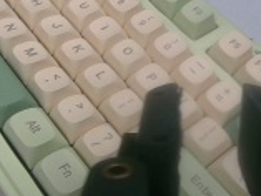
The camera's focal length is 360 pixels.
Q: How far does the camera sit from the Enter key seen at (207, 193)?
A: roughly 13.6 centimetres
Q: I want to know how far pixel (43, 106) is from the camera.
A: roughly 16.1 centimetres
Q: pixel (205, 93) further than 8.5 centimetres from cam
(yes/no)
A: yes
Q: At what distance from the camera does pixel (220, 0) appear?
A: roughly 26.2 centimetres
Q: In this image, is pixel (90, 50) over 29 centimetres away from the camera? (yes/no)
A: no
